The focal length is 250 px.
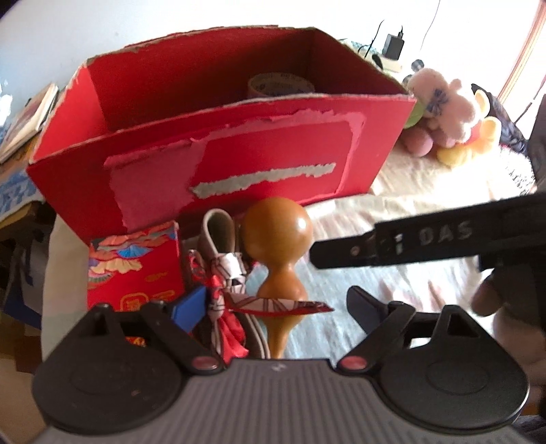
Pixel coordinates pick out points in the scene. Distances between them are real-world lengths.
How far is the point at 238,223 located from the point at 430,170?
0.956 ft

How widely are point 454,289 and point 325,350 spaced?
0.536 ft

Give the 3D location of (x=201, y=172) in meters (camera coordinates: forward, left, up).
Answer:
(0.161, 0.053, 0.036)

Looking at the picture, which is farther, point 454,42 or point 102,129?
point 454,42

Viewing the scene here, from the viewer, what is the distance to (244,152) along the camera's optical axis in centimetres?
16.0

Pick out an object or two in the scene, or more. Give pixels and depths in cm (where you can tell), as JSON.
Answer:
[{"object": "patterned red packet", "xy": [137, 266], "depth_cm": 16.3}, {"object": "orange wooden gourd", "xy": [276, 246], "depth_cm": 18.0}, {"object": "red-and-white ribbon bow", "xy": [232, 294]}, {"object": "torn red cardboard box", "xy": [218, 150], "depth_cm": 15.1}, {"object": "tape roll", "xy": [280, 85], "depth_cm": 31.4}]

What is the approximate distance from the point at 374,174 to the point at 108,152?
23.8 cm

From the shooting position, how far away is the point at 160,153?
0.132 metres

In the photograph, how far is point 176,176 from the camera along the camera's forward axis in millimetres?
154

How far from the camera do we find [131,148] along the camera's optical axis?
0.395 ft

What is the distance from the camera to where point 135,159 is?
4.96 inches

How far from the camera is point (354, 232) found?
24.8cm

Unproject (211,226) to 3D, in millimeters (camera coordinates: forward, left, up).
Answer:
(184, 53, 1)

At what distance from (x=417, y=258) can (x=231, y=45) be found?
0.298 m

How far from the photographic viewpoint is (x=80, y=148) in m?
0.103

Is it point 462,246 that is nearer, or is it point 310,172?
point 462,246

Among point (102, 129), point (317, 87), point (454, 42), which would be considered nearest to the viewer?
point (102, 129)

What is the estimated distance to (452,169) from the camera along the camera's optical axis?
335 millimetres
